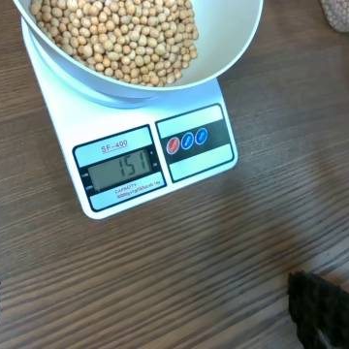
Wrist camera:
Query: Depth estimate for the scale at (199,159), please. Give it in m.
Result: 0.284 meters.
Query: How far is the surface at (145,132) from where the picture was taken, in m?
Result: 0.262 meters.
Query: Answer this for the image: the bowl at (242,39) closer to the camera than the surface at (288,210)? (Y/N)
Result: Y.
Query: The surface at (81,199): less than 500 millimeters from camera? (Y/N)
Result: Y.
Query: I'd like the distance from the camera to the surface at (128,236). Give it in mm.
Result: 271 millimeters.
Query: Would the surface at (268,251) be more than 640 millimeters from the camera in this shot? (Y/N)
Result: N.
